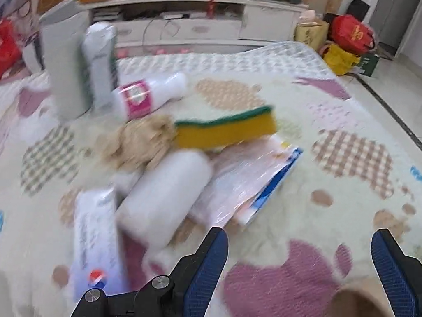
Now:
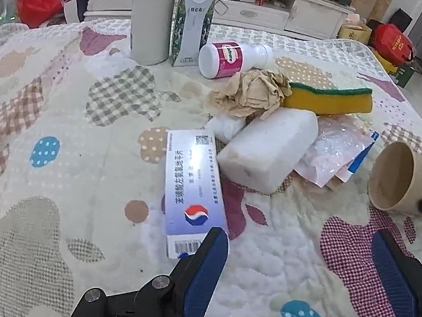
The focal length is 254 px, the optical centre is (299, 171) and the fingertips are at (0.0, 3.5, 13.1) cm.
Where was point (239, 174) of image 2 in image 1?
[132, 232]
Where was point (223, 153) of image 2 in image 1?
[119, 212]
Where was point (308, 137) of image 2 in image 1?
[192, 183]
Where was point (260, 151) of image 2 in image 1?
[141, 210]
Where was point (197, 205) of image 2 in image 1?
[96, 270]
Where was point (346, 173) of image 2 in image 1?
[248, 211]
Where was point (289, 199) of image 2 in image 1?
[191, 248]
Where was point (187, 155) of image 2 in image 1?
[90, 218]
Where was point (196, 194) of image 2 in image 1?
[96, 259]
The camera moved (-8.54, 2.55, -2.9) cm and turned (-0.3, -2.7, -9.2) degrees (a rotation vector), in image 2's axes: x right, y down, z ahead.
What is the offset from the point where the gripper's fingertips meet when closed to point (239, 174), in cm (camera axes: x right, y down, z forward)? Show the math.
Same point in image 1: (132, 232)
Lens distortion: too large to triangulate
Estimated depth: about 20.8 cm
Right of the camera = (x - centre x) * depth / focal length = (239 - 299) * 20.8 / 254 = -4.9 cm
Down from the camera = (y - centre y) * depth / focal length = (174 - 171) * 20.8 / 254 = 0.2 cm
Offset = (right, down, depth) - fingertips = (-4.9, 0.2, 20.8) - (0.0, 3.5, 13.1) = (-4.9, -3.3, 7.7) cm
Would the fingertips close on that exact spot? no
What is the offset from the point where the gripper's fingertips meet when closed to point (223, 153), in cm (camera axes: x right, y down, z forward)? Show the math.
Same point in image 1: (119, 212)
Lens distortion: too large to triangulate
Estimated depth: about 21.1 cm
Right of the camera: about -6.5 cm
Down from the camera: about -1.6 cm
Offset = (right, down, depth) - fingertips = (-6.5, -1.6, 21.1) - (0.0, 3.5, 13.1) = (-6.5, -5.1, 8.0) cm
Would the fingertips close on that exact spot? no
